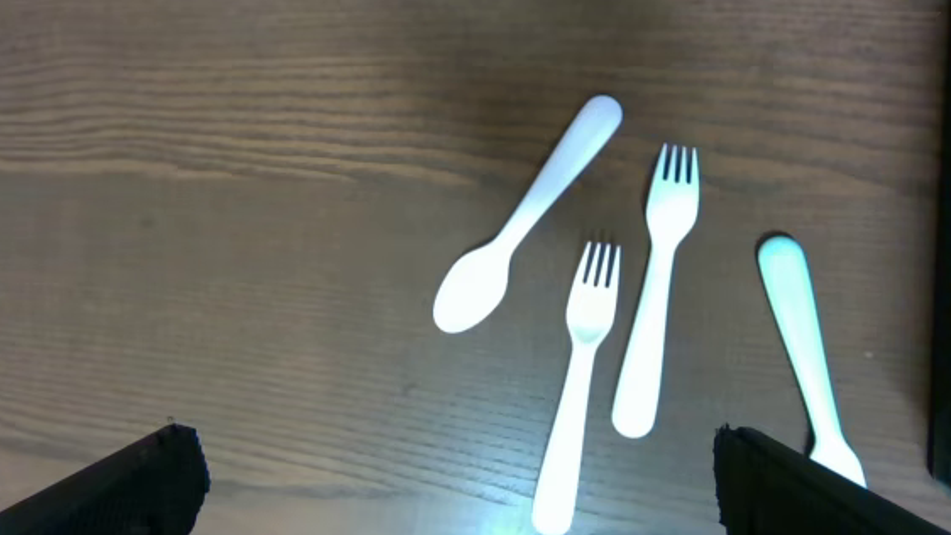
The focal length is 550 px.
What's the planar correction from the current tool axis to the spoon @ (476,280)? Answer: 14 mm right, then 75 mm down
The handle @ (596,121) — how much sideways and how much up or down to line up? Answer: 82 mm right, then 8 mm up
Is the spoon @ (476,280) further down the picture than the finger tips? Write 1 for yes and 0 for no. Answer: 0
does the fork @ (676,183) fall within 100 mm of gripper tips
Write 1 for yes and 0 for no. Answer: 0
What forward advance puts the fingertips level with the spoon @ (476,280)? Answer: 208 mm
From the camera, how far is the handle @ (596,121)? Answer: 310 mm
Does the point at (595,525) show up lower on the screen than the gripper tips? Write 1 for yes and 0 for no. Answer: 1
